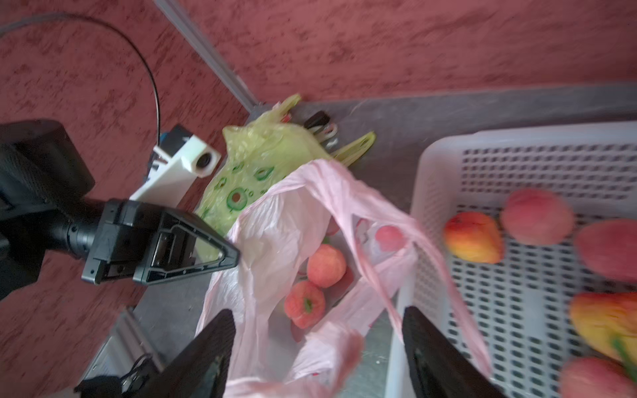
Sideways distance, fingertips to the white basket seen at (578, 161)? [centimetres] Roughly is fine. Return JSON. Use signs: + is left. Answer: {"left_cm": -30}
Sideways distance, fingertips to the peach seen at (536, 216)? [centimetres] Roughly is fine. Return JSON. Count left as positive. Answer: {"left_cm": -25}
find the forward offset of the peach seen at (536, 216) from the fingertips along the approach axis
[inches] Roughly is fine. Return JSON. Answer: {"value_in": 6}
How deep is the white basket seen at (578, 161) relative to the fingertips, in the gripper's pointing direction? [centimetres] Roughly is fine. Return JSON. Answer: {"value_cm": 19}
